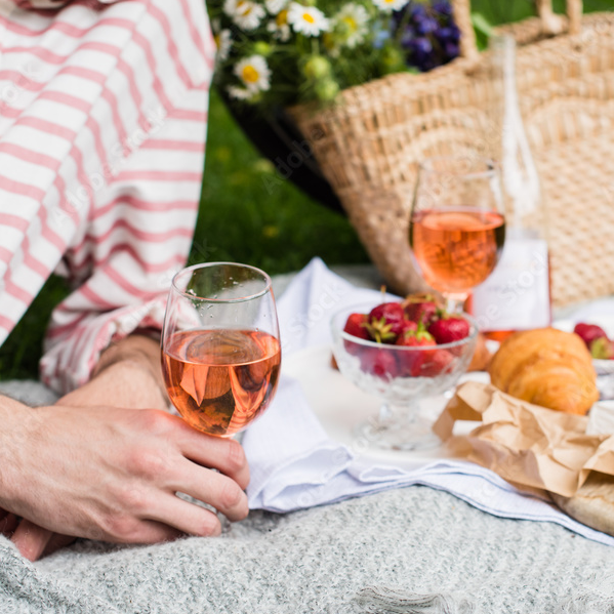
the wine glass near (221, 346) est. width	0.08 metres.
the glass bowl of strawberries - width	0.12 metres.
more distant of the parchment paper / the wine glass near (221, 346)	The parchment paper.
